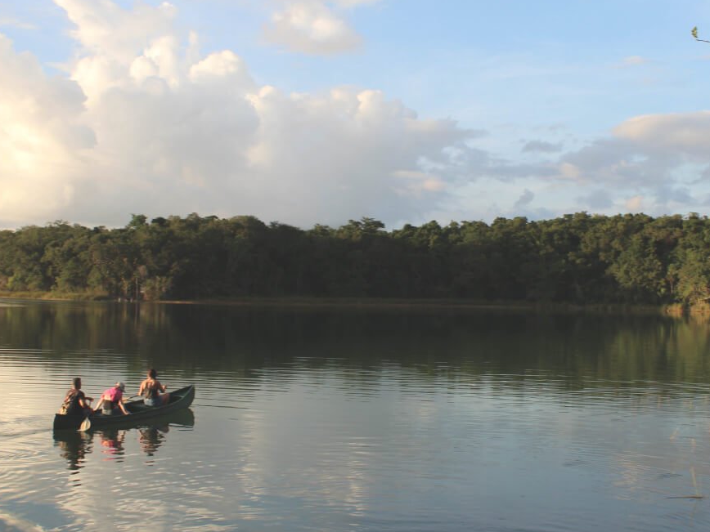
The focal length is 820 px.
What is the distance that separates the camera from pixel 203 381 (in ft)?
98.7

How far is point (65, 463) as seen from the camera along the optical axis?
17.1 meters

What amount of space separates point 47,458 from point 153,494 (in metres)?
4.01

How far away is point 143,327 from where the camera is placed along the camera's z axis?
191 ft

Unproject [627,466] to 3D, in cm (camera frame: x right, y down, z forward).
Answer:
(570, 419, 1694)

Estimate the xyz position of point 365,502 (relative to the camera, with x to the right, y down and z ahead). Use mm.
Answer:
(185, 4025, 14129)

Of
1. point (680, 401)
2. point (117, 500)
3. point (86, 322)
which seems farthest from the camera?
point (86, 322)

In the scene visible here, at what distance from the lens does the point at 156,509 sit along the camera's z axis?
13674 mm

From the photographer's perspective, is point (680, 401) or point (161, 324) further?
point (161, 324)

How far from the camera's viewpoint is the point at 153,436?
20273 millimetres

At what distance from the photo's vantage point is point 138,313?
79.7 metres

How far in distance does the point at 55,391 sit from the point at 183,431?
773 cm

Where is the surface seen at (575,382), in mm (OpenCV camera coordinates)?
(8334, 4395, 30671)

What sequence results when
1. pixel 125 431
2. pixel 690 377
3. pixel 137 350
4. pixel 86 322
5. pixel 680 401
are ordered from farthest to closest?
pixel 86 322 → pixel 137 350 → pixel 690 377 → pixel 680 401 → pixel 125 431

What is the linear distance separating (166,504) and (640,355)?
3331 cm

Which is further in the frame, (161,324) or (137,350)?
(161,324)

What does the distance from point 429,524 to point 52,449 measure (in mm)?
9545

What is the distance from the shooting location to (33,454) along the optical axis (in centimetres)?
1782

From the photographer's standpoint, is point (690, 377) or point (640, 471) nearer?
point (640, 471)

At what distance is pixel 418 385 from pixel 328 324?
1397 inches

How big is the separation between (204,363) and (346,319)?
3759 cm

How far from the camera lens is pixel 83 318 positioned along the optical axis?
66973 mm

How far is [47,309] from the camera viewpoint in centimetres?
8044
